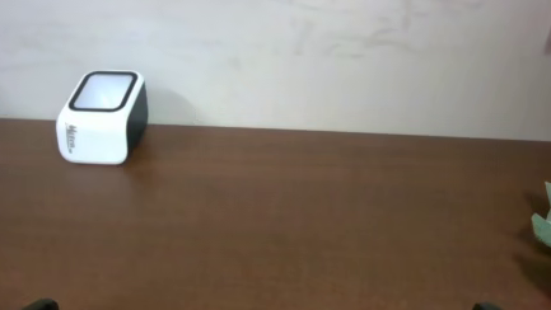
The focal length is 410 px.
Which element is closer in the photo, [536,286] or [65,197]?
[536,286]

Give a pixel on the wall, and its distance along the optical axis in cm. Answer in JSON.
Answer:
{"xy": [266, 20], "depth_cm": 57.5}

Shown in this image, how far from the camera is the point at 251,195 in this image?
1.529 feet

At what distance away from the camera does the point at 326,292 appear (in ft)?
1.101

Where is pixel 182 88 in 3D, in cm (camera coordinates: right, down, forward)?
(-14.0, -10.0, 62.2)

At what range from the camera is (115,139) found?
50.9 cm

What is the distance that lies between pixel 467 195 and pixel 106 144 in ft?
1.436

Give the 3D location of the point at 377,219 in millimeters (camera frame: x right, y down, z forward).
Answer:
(106, 67, 432)

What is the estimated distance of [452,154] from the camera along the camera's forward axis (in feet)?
1.882

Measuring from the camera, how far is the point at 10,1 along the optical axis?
1.906 feet

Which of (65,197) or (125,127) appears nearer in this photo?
(65,197)

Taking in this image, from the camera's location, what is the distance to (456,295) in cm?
33.8

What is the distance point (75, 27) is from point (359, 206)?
1.545ft

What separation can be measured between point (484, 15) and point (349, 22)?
0.176 meters

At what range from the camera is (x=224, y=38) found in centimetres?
58.9

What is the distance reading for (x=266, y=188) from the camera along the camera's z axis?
481 millimetres

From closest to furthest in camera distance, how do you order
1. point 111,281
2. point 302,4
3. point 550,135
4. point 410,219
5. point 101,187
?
point 111,281 → point 410,219 → point 101,187 → point 302,4 → point 550,135

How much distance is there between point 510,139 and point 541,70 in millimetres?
104
